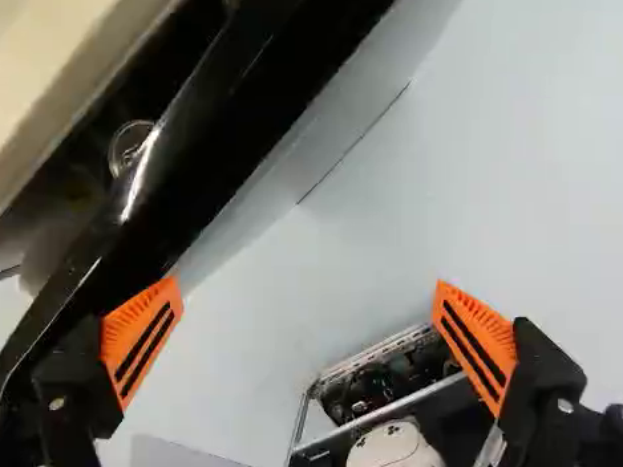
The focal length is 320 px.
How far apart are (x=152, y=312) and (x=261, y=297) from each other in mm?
919

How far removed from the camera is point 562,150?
0.790 metres

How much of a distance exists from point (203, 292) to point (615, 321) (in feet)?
4.002

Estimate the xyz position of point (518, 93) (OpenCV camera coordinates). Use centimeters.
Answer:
(52.0, -35.2, 77.6)

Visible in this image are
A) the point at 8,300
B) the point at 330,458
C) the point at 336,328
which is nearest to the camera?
the point at 330,458

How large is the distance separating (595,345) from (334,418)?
0.776 meters

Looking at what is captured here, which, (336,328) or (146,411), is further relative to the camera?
(146,411)

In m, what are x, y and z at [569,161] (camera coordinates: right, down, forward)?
(0.656, -0.185, 0.794)

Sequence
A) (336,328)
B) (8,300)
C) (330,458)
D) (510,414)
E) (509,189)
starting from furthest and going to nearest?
(8,300)
(336,328)
(509,189)
(330,458)
(510,414)

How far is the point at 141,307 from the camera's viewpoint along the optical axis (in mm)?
148

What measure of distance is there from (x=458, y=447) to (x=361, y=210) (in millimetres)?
580

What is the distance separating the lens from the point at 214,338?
1.122 m

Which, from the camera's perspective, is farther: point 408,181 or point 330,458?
point 408,181

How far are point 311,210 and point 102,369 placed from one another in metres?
0.845

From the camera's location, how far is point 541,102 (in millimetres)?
772

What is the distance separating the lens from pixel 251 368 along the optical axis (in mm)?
1125

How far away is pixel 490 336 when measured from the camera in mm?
133

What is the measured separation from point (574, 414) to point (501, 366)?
0.080 ft

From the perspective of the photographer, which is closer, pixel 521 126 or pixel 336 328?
pixel 521 126

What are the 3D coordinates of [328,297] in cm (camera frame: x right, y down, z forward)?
(5.6, 20.1, 100.9)

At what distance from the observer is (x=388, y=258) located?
3.098ft

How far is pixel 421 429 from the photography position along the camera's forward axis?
2.222 feet

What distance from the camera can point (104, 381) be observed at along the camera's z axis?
115 mm
